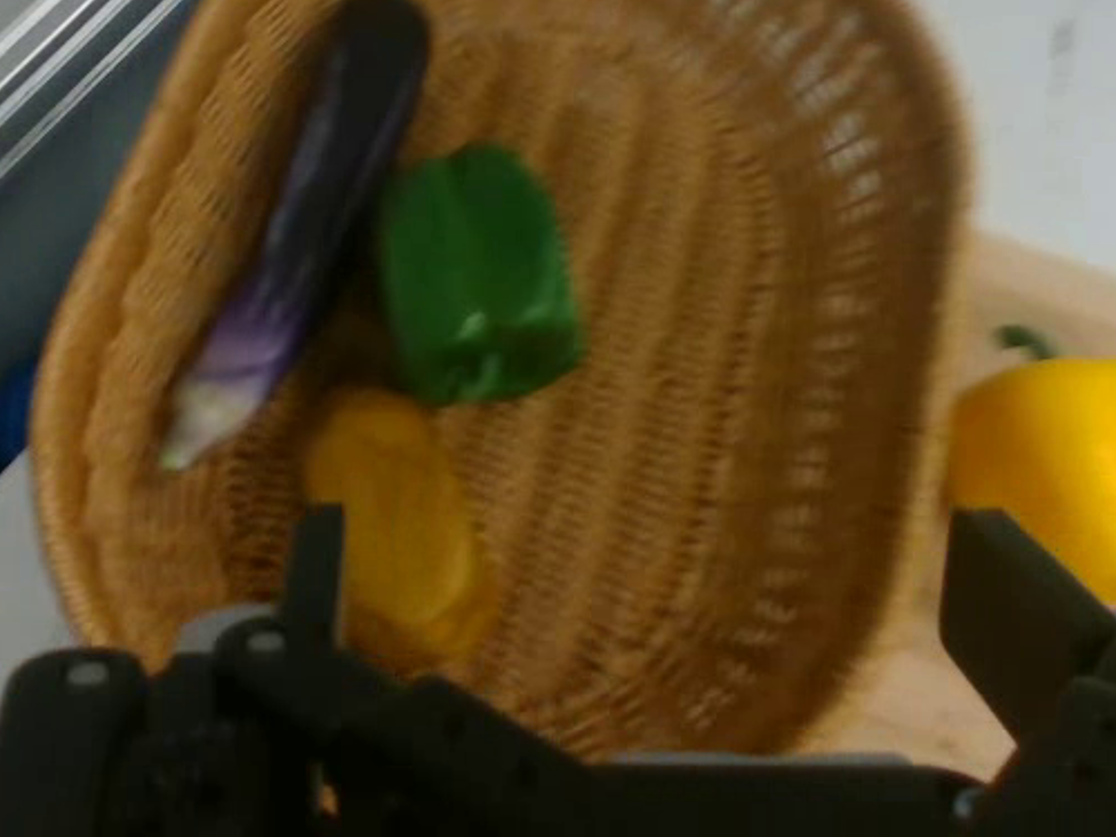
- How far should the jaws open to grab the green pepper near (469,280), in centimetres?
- Approx. 6.2 centimetres.
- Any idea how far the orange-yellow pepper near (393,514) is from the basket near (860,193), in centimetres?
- Approx. 19.5 centimetres.
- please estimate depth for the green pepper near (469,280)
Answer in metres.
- Approx. 0.426 metres.
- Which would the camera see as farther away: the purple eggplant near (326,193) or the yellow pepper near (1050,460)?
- The purple eggplant.
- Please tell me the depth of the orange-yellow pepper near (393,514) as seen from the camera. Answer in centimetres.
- Approx. 40.9 centimetres.
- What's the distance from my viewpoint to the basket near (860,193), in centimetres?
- Approx. 46.1 centimetres.
